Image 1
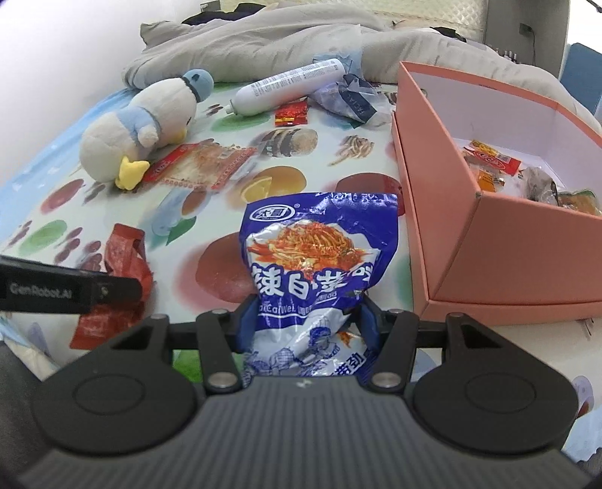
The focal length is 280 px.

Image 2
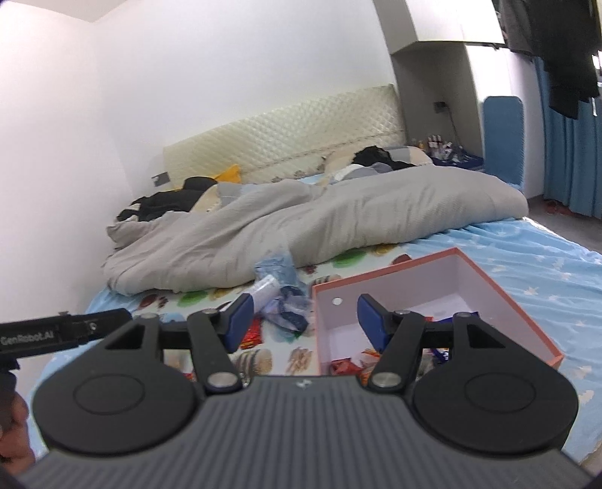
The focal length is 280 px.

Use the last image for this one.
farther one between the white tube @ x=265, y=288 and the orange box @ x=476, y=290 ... the white tube
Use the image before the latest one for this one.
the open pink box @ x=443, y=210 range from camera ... 0.156 m
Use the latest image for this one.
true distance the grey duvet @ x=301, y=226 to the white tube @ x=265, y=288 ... 0.248 m
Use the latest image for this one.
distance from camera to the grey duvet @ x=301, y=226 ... 0.826 m
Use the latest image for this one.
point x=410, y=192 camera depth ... 0.864 m
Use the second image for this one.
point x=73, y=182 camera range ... 1.390 m
